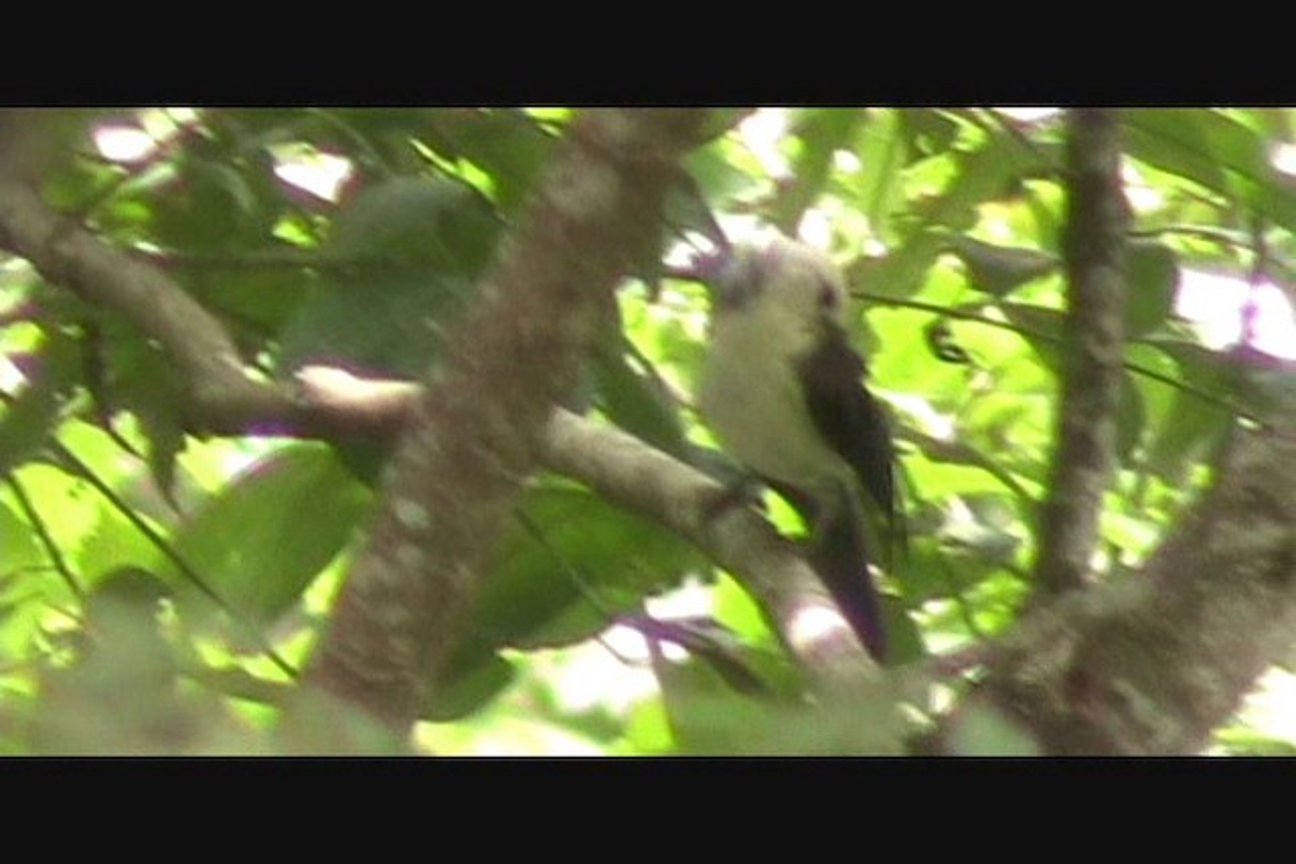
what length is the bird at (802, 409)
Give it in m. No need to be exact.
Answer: 0.2 metres
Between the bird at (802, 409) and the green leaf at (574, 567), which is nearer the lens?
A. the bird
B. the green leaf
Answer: B. the green leaf
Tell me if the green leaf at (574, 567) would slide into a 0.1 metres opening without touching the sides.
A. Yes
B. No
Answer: A. Yes
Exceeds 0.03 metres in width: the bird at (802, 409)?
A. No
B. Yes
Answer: B. Yes
